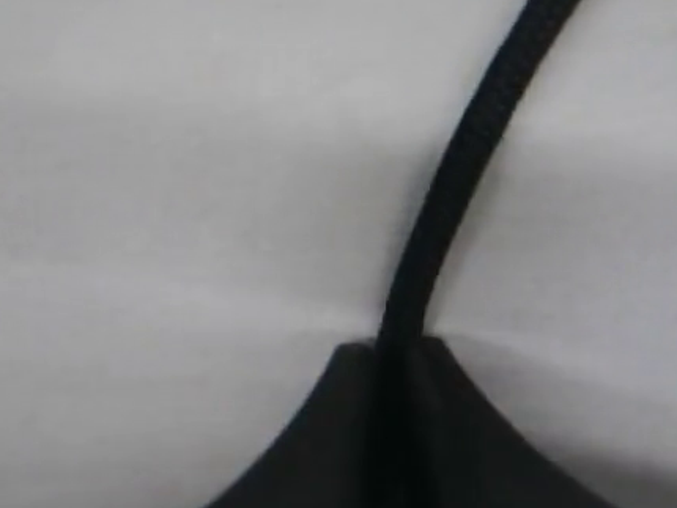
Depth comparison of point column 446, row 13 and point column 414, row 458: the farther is point column 446, row 13.
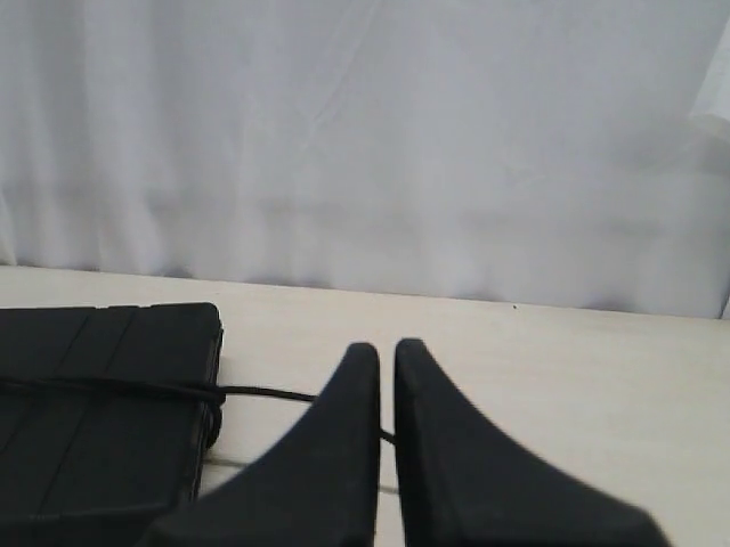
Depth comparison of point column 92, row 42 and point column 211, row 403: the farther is point column 92, row 42.
